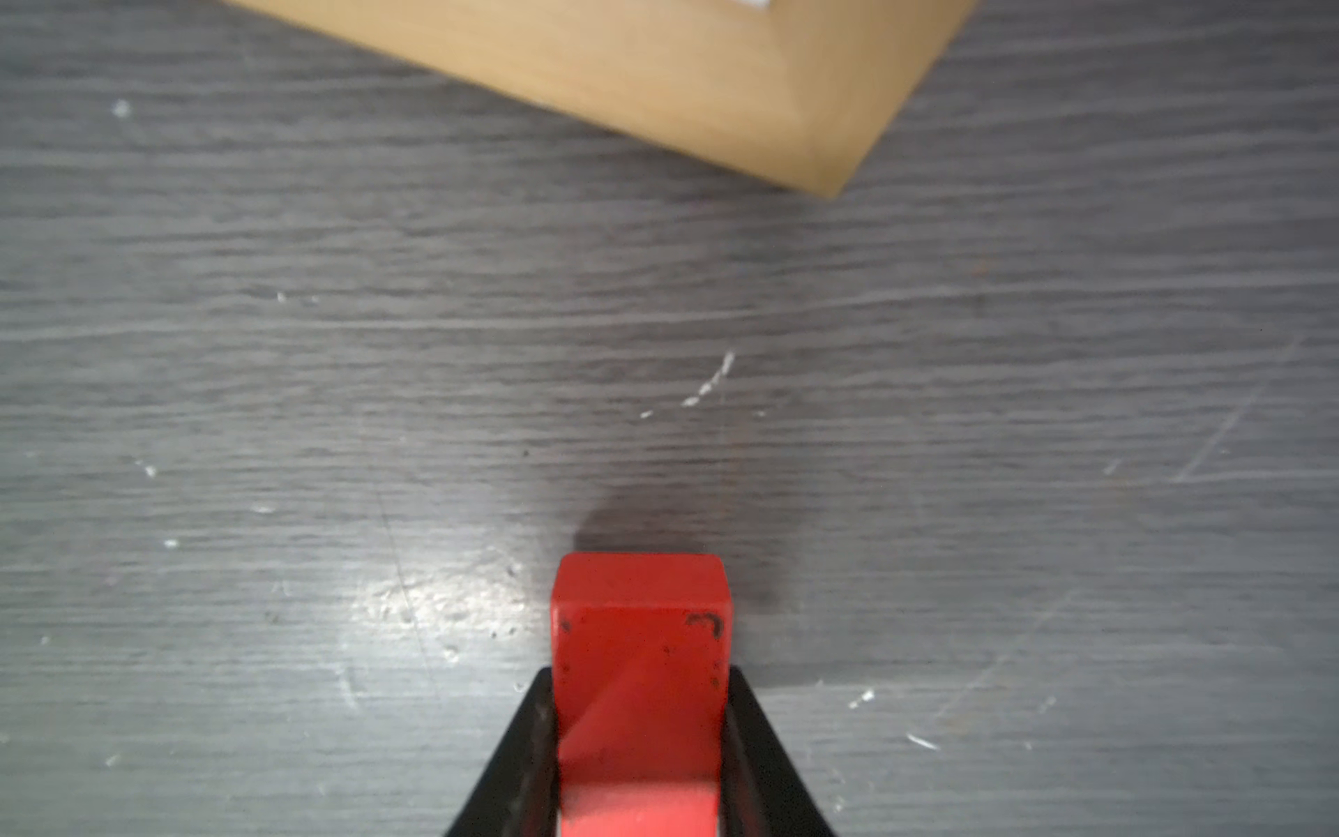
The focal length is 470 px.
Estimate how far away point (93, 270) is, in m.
0.080
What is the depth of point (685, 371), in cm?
8.2
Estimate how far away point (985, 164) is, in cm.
7.2
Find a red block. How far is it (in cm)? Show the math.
Location: (644, 614)
Edge pixels: (554, 695), (726, 695)
Span in the image = 726 − 554 = 172 px
Physical span ≈ 2.9 cm
Distance from the camera = focal length × physical span ÷ span in the image = 470 × 2.9 ÷ 172 = 7.9 cm
